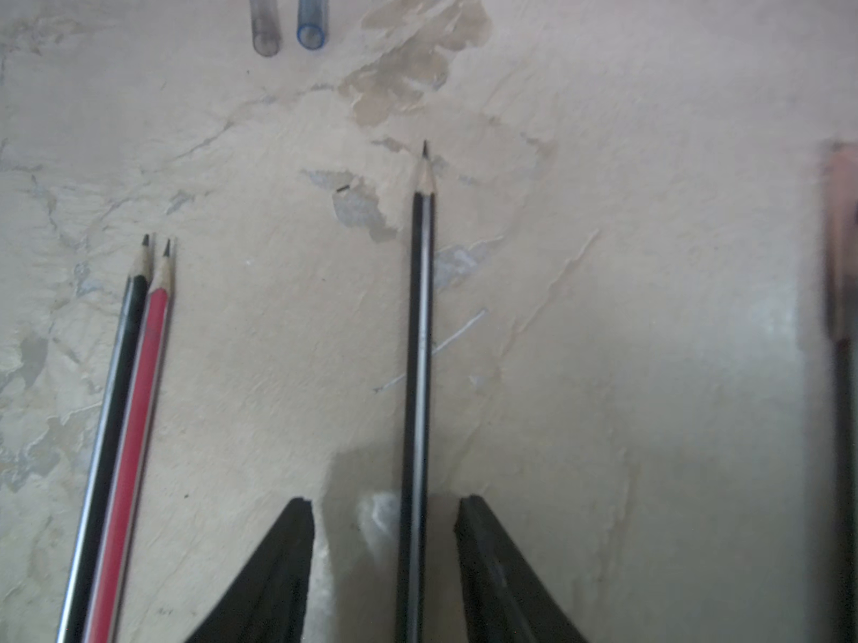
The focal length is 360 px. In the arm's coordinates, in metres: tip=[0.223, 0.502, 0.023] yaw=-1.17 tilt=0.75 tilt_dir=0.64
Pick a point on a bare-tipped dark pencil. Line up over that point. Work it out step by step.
Bare-tipped dark pencil: at (420, 334)
Where the gripper would land: (393, 518)
Error right in the image ≈ 0.009 m
Error up in the image ≈ 0.048 m
Image right, in the arm's axes = (cos(yaw), sin(yaw)) = (cos(-1.17), sin(-1.17)) = (0.390, -0.921)
Image up, in the arm's axes = (-sin(yaw), cos(yaw)) = (0.921, 0.390)
Move = error right × image right + error up × image up = 0.009 × (0.390, -0.921) + 0.048 × (0.921, 0.390) = (0.048, 0.010) m
Target = tip + move = (0.223, 0.502) + (0.048, 0.010) = (0.271, 0.512) m
Length of the move = √(0.048² + 0.010²) = 0.049 m
Lined up before moving (within 0.02 m)? 0.049 ≥ 0.02, so no
